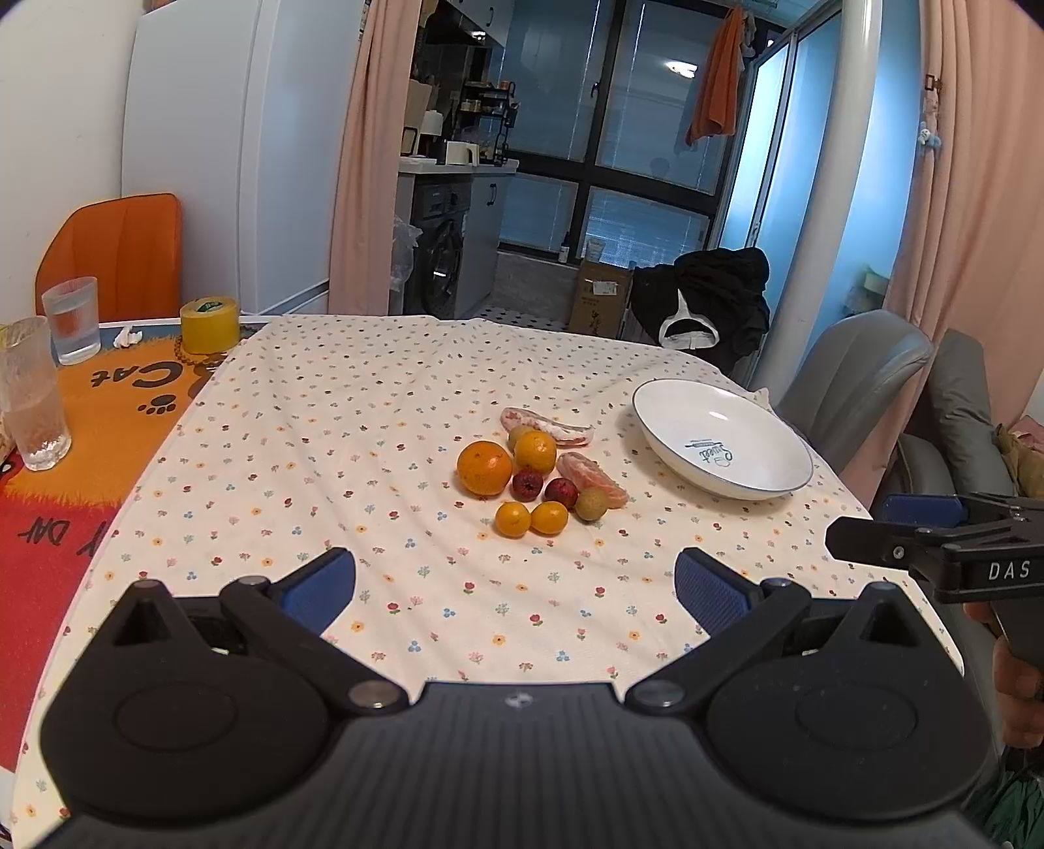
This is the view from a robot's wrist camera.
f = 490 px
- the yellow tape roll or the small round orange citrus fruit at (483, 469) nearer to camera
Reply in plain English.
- The small round orange citrus fruit is in front.
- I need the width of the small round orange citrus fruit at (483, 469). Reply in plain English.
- 4.2 cm, roughly.
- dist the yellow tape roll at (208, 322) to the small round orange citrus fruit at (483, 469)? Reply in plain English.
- 39.9 cm or so.
